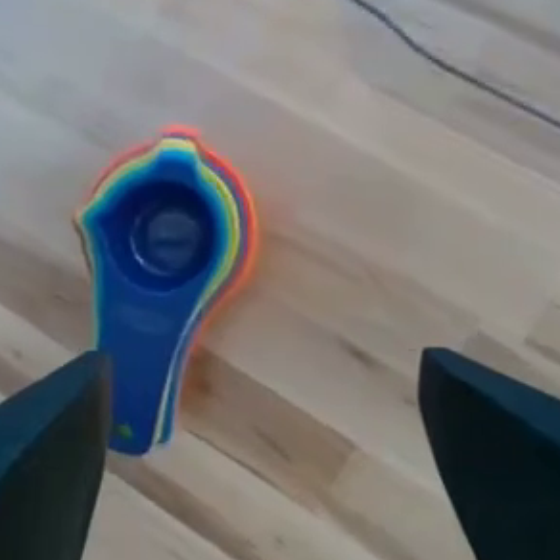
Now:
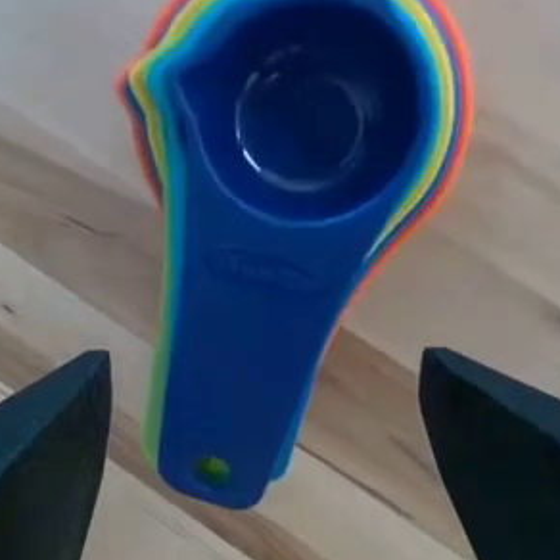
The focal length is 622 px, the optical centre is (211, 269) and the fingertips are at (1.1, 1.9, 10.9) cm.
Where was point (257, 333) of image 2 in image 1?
[140, 352]
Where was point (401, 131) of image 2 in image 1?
[207, 247]
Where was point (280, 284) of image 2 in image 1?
[150, 325]
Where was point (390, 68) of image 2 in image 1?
[204, 214]
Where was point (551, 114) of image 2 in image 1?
[334, 225]
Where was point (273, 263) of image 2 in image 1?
[146, 314]
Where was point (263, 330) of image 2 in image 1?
[143, 351]
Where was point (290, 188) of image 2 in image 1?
[159, 274]
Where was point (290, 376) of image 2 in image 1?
[158, 379]
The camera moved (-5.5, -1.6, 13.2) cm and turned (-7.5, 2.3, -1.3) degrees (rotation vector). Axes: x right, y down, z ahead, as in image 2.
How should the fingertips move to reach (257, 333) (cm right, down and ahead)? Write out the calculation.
In image 1: (140, 352)
Lens distortion: small
With the camera's turn undone = (140, 352) rotated by (7.5, -2.3, 1.3) degrees = (114, 268)
Disparity in x = 114 − 257 = -143 px
Pixels from centre = 114 − 211 = -97 px
Depth = (focal length × move right − pixels from centre × move ahead) / disparity = (622 × (-5.5) − (-97) × 13.2) / (-143) = (-3421 − (-1280.4)) / (-143) = -2140.6 / (-143) = 15.0 cm
Right of the camera = (x − centre x) × depth / focal length = (257 − 211) × 15.0 / 622 = 1.1 cm
Down from the camera = (y − centre y) × depth / focal length = (333 − 269) × 15.0 / 622 = 1.5 cm
From the fingertips = (right, down, depth) − fingertips = (1.1, 1.5, 15.0) − (1.1, 1.9, 10.9) = (0.0, -0.4, 4.1) cm
Would the fingertips close on that exact spot? no
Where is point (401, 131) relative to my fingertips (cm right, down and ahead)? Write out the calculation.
In image 1: (207, 247)
Lens distortion: small
With the camera's turn undone = (207, 247) rotated by (7.5, -2.3, 1.3) degrees = (183, 164)
Disparity in x = 183 − 401 = -218 px
Pixels from centre = 183 − 211 = -28 px
Depth = (focal length × move right − pixels from centre × move ahead) / disparity = (622 × (-5.5) − (-28) × 13.2) / (-218) = (-3421 − (-369.6)) / (-218) = -3051.4 / (-218) = 14.0 cm
Right of the camera = (x − centre x) × depth / focal length = (401 − 211) × 14.0 / 622 = 4.3 cm
Down from the camera = (y − centre y) × depth / focal length = (131 − 269) × 14.0 / 622 = -3.1 cm
From the fingertips = (right, down, depth) − fingertips = (4.3, -3.1, 14.0) − (1.1, 1.9, 10.9) = (3.2, -5.0, 3.1) cm
Would the fingertips close on that exact spot? no
